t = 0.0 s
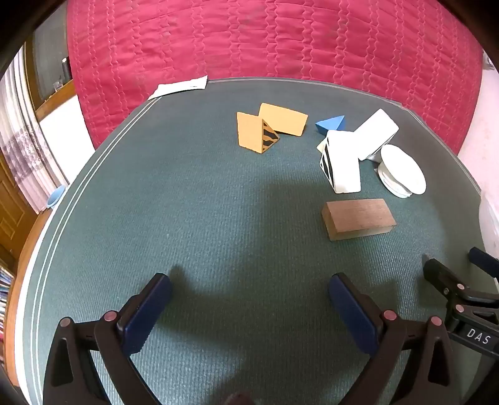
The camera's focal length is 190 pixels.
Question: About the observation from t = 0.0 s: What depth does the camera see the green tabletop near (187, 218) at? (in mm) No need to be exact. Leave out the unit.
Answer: 143

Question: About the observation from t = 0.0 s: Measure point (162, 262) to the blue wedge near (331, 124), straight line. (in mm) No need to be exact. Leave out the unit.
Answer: 220

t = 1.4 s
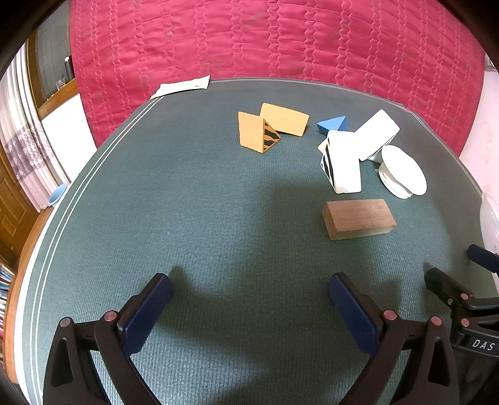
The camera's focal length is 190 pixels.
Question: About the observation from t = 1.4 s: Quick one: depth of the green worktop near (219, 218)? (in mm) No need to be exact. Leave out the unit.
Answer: 143

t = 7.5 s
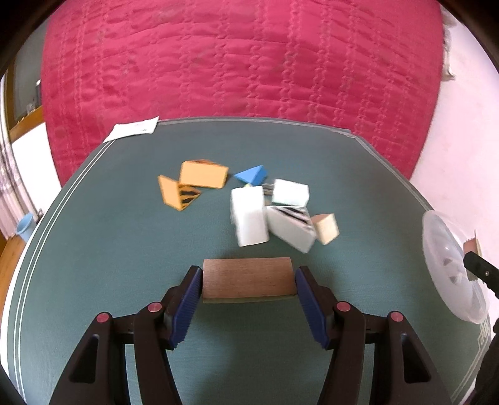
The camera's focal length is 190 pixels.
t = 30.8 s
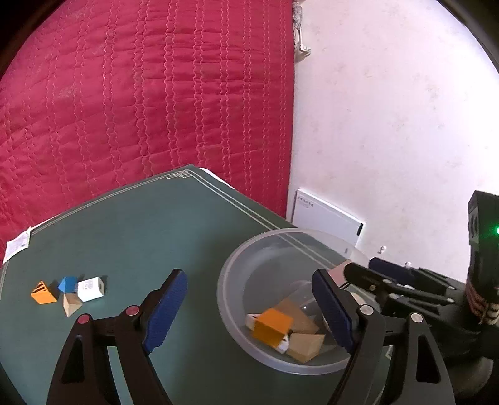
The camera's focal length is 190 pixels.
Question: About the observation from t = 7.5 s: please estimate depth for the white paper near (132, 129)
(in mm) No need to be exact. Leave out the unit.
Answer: 405

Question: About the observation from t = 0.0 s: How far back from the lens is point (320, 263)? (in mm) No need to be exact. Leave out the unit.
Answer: 120

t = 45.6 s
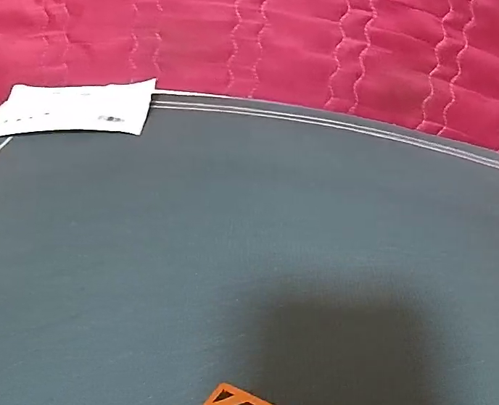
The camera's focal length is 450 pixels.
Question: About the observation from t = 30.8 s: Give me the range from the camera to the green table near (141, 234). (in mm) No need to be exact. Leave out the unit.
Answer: 342

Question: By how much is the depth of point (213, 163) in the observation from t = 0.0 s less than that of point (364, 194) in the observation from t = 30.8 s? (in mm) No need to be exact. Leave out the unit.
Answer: 520

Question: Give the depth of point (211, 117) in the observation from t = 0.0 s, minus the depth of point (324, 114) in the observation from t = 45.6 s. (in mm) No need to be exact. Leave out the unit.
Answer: -174

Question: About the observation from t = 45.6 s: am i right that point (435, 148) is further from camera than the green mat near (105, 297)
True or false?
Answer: True.

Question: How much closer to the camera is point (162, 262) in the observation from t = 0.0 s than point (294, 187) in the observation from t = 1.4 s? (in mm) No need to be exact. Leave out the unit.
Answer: 43

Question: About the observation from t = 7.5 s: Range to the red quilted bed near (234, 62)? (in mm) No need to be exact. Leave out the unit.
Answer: 414

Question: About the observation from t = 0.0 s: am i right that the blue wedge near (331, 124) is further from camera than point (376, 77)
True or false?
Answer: False.

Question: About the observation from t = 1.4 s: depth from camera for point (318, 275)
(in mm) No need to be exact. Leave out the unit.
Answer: 115

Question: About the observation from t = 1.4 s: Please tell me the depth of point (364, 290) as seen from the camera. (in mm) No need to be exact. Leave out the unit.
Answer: 106

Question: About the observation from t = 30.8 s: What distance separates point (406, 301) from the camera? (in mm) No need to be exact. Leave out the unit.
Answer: 83

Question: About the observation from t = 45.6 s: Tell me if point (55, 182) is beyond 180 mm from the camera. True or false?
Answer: True.

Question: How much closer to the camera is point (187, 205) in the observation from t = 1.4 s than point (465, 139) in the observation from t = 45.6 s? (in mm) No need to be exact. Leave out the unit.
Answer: 302

